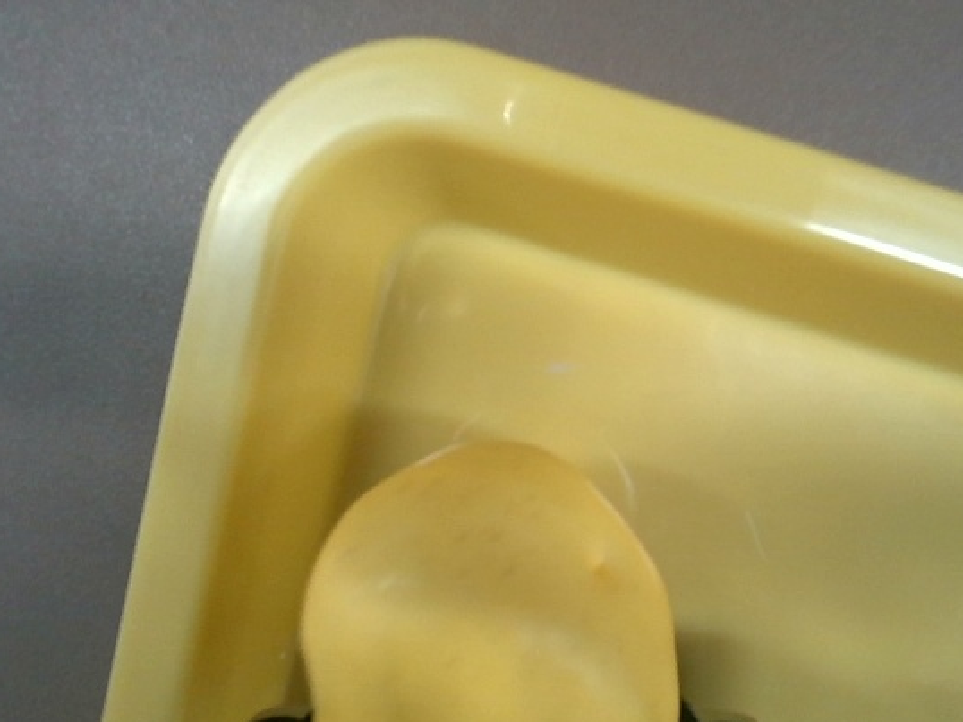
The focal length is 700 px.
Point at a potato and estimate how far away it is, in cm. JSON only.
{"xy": [491, 654], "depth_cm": 9.8}
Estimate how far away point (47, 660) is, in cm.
17.5
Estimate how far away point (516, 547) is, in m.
0.111
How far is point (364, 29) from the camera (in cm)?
15.1
